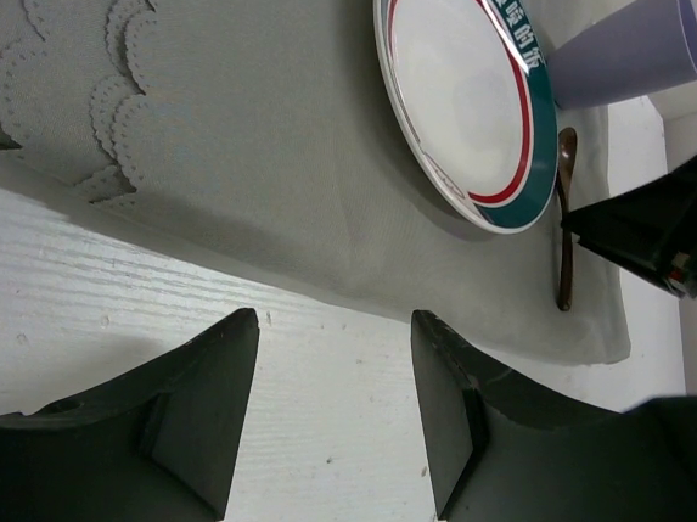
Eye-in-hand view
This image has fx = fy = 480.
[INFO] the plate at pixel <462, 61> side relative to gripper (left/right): Right
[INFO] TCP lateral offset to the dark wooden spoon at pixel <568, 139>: 18.8 cm right
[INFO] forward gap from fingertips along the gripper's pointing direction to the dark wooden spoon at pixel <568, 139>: 26.4 cm
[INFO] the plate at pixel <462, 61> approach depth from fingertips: 22.5 cm
